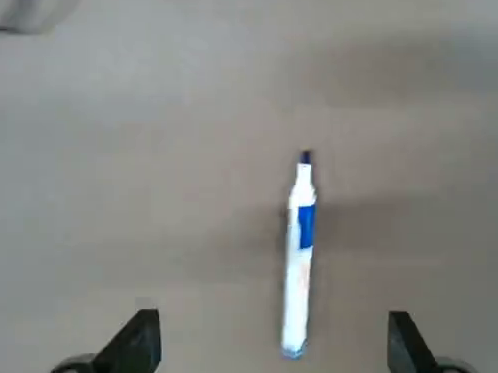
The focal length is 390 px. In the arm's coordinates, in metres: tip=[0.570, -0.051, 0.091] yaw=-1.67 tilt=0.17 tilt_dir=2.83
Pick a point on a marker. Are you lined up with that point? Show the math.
Marker: pixel (298, 255)
Where the gripper would land: (290, 233)
Offset right in the picture ≈ 0.005 m
Offset up in the picture ≈ -0.015 m
Picture right, in the arm's axes = (cos(yaw), sin(yaw)) = (cos(-1.67), sin(-1.67)) = (-0.099, -0.995)
Picture up, in the arm's axes = (-sin(yaw), cos(yaw)) = (0.995, -0.099)
Move = offset right · picture right + offset up · picture up = 0.005 · (-0.099, -0.995) + (-0.015) · (0.995, -0.099) = (-0.015, -0.003) m
Target = tip + move = (0.570, -0.051) + (-0.015, -0.003) = (0.555, -0.054) m
Length of the move = √((-0.015)² + (-0.003)²) = 0.015 m
Lined up (within 0.02 m)? 0.015 < 0.02, so yes
